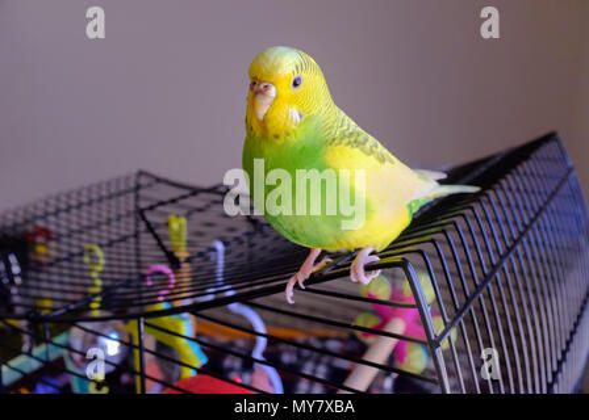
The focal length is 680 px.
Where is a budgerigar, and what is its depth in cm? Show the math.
Pixel: (322, 146)
Edge pixels: (254, 59), (385, 246)
Apparent span = sqrt((385 - 254)^2 + (246 - 59)^2) = 228 px
Physical span ≈ 8.5 cm
Distance from the camera = focal length * physical span / apparent span = 680 * 8.5 / 228 = 25.4 cm
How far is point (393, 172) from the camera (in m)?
0.272
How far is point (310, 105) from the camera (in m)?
0.241
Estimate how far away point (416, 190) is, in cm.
28.0
